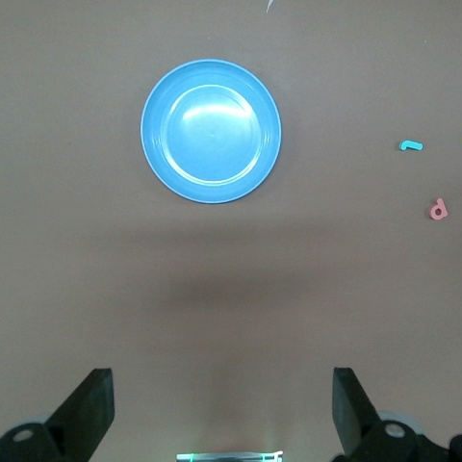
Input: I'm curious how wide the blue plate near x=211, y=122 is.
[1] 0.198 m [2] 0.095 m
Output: [1]
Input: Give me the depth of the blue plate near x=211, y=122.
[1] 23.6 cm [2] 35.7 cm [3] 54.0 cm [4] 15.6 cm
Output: [3]
